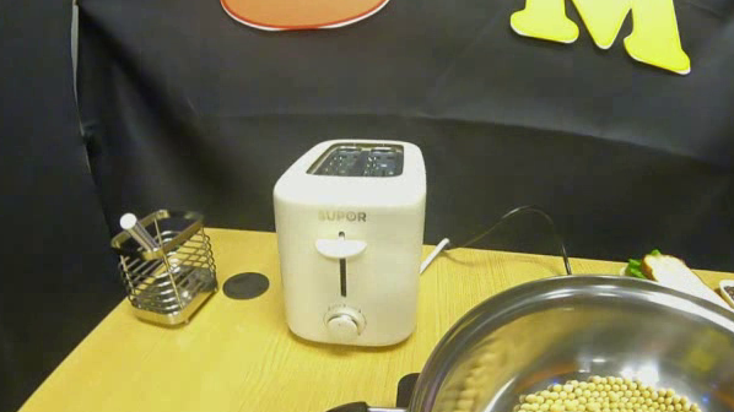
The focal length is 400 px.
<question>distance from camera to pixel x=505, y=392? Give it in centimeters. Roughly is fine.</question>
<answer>19 cm</answer>
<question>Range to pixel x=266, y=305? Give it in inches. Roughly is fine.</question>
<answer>15 in</answer>
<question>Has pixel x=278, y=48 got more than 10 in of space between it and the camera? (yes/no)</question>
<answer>yes</answer>
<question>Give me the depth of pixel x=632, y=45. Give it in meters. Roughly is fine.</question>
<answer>0.49 m</answer>
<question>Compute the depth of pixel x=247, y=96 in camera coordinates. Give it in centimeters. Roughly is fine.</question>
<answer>54 cm</answer>
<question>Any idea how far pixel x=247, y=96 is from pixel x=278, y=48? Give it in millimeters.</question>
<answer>92 mm</answer>
